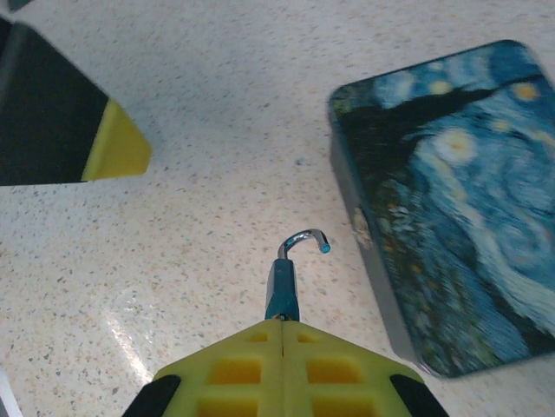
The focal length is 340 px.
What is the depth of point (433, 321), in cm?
16.5
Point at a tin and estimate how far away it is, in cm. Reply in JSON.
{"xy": [452, 200], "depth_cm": 18.2}
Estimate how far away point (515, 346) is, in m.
0.157
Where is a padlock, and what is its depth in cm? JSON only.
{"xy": [284, 291], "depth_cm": 10.3}
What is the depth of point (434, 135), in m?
0.195
